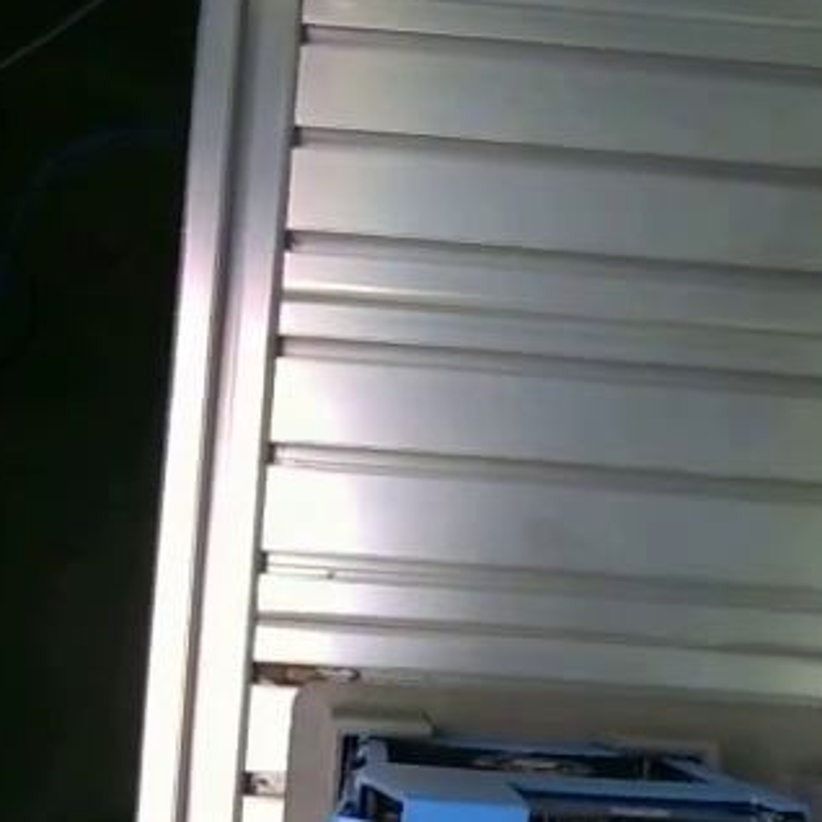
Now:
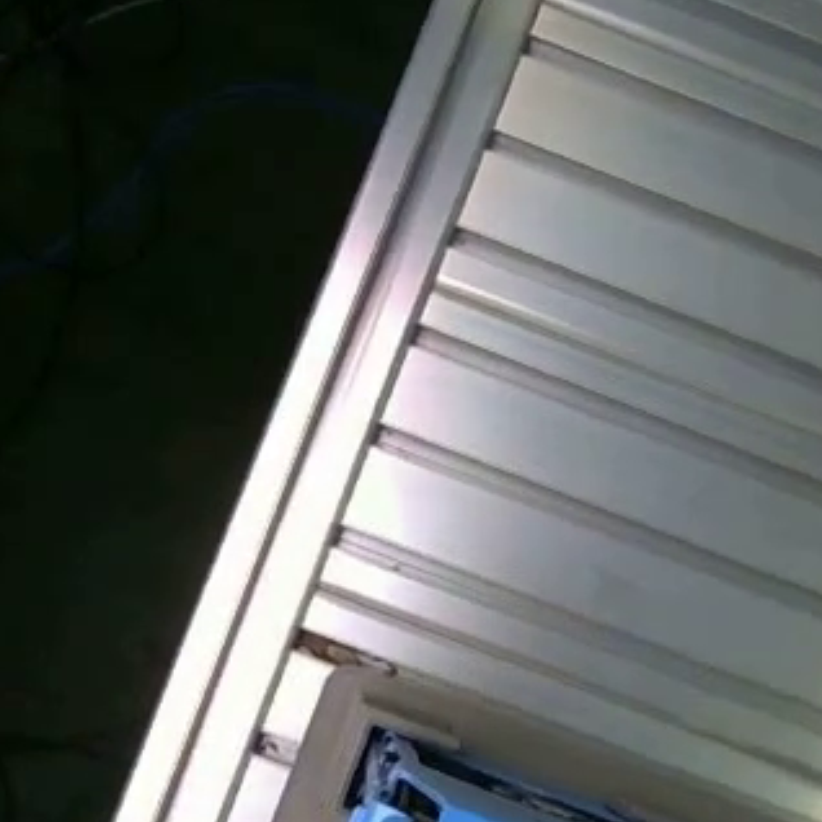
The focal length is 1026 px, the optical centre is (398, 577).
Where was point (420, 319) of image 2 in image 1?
[278, 329]
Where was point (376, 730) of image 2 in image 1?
[349, 738]
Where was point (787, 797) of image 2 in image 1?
[771, 681]
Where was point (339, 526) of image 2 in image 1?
[262, 551]
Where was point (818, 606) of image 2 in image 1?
[744, 489]
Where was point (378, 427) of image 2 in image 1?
[270, 445]
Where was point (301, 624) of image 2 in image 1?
[253, 657]
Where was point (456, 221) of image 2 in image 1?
[285, 224]
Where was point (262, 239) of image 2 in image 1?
[140, 289]
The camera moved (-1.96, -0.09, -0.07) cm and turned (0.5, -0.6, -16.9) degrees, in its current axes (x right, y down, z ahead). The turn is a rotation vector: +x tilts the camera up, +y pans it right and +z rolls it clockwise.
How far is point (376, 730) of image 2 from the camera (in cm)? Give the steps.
Same point in image 1: (349, 738)
Lens distortion: small
Without the rotation = (349, 738) rotated by (-0.5, 0.6, 16.9) degrees = (314, 727)
Disparity in x = 314 - 376 = -62 px
Pixels from centre = 314 - 398 = -84 px
Depth = (focal length · move right - pixels from centre · move ahead) / disparity = (1026 · (-1.96) - (-84) · (-0.07)) / (-62) = (-2010.96 - 5.88) / (-62) = -2016.84 / (-62) = 32.5 cm
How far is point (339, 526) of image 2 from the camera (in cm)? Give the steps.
Same point in image 1: (262, 551)
Lens distortion: small
Without the rotation = (262, 551) rotated by (-0.5, 0.6, 16.9) degrees = (285, 523)
Disparity in x = 285 - 339 = -54 px
Pixels from centre = 285 - 398 = -113 px
Depth = (focal length · move right - pixels from centre · move ahead) / disparity = (1026 · (-1.96) - (-113) · (-0.07)) / (-54) = (-2010.96 - 7.91) / (-54) = -2018.87 / (-54) = 37.4 cm
